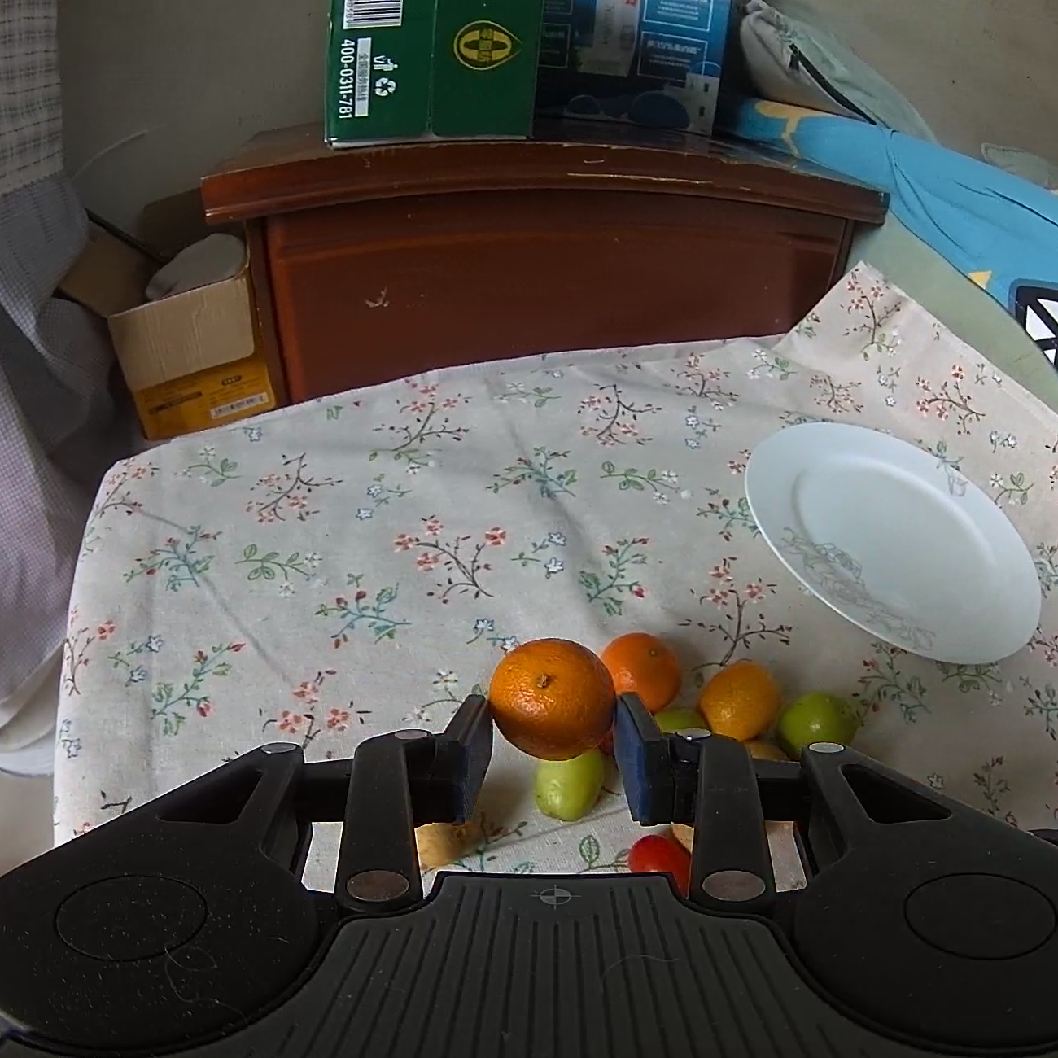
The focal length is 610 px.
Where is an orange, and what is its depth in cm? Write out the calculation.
Location: (548, 692)
Endpoints: (544, 758), (559, 639)
Apparent span = sqrt((559 - 544)**2 + (758 - 639)**2) = 120 px
True span ~ 3.0 cm
Depth = focal length * true span / apparent span = 610 * 3.0 / 120 = 15.2 cm
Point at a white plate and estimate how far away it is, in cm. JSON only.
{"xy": [879, 526], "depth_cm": 33.0}
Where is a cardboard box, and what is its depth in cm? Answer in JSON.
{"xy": [408, 67], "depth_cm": 23.3}
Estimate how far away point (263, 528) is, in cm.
29.4
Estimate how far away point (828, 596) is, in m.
0.270
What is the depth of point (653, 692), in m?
0.227
